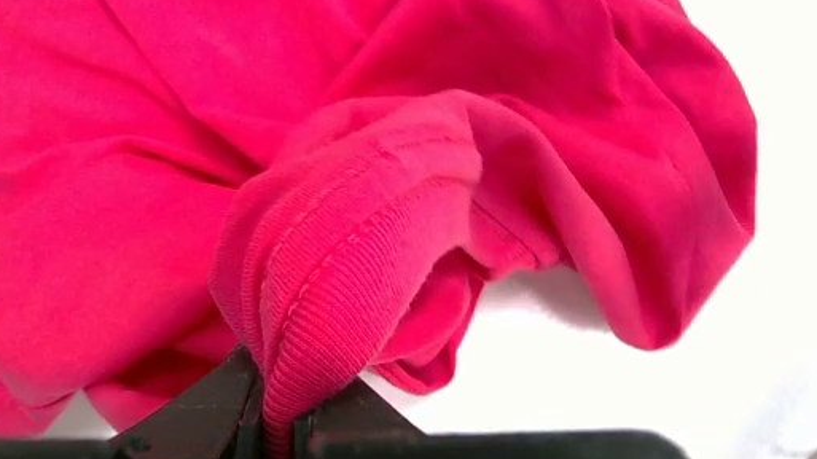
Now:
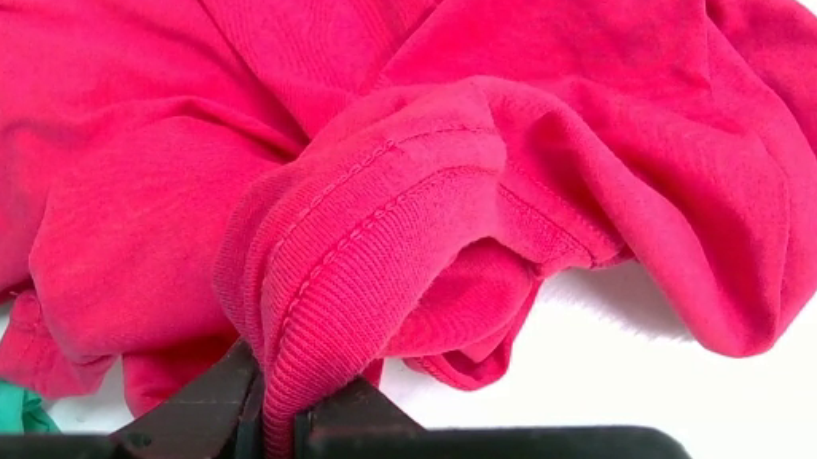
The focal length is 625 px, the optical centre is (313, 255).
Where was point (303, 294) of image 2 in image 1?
moved
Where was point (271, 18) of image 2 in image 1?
[202, 52]
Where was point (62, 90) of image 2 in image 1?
out of view
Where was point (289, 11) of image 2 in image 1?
[219, 45]
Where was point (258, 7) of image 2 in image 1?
[188, 41]
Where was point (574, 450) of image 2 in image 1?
on the gripper
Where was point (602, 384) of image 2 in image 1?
[539, 382]
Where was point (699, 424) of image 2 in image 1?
[626, 410]
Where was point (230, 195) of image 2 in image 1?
[177, 242]
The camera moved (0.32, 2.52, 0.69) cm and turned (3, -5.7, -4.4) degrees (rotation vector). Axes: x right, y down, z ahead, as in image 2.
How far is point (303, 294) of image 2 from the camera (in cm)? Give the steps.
Match in image 1: it moved, so can't triangulate
Depth ≈ 9.8 cm
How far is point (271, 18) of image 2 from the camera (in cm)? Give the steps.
Match in image 1: (202, 52)
Lens distortion: small
With the camera's turn undone = (202, 52) rotated by (-3, 5.7, 4.4) degrees = (281, 84)
Disparity in y = 84 − 18 = 66 px
Pixels from centre = 84 − 255 = -171 px
Depth = (focal length × move down − pixels from centre × move ahead) / disparity = (625 × 2.52 − (-171) × 0.69) / 66 = (1575 − (-117.99)) / 66 = 1692.99 / 66 = 25.7 cm
